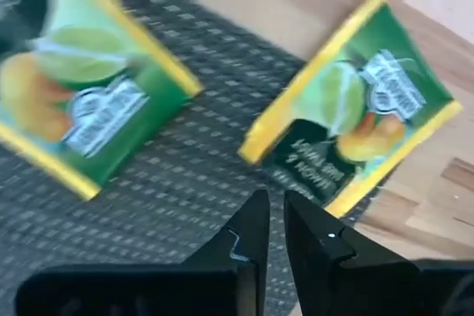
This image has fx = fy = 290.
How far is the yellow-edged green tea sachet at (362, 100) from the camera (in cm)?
11.5
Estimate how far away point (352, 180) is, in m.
0.130
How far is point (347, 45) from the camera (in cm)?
10.5
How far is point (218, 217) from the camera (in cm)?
13.2
